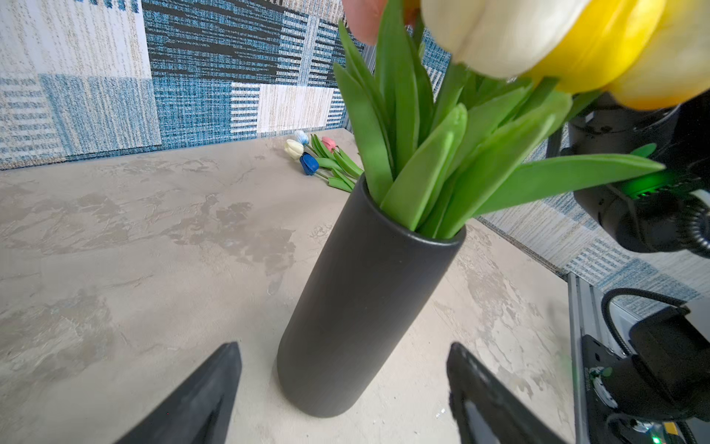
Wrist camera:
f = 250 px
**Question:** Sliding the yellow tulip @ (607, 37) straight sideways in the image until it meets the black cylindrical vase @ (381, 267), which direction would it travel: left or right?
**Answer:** left

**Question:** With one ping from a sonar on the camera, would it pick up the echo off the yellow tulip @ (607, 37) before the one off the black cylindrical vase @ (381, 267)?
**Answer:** yes

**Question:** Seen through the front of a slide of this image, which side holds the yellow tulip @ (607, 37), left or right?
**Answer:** right

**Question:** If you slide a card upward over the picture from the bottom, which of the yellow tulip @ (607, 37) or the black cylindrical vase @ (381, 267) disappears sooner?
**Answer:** the black cylindrical vase

